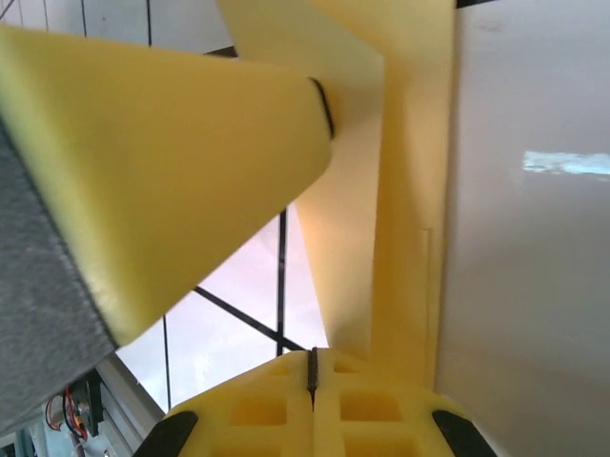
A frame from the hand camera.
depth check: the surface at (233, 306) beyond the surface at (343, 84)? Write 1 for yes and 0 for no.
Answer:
1
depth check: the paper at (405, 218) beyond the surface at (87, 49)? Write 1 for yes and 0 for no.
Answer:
1
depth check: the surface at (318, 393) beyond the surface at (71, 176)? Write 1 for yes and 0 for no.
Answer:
1
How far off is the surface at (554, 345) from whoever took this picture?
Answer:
7.3 cm
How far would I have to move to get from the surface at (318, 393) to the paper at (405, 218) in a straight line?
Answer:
4.5 cm
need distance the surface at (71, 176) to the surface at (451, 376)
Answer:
8.8 cm
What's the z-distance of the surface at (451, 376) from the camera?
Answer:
9.0 cm
